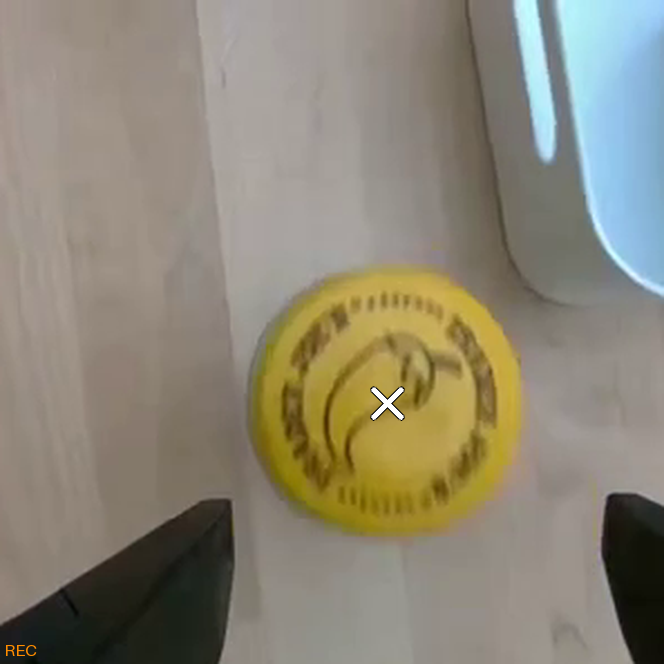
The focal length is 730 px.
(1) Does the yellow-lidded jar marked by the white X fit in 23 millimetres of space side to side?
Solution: no
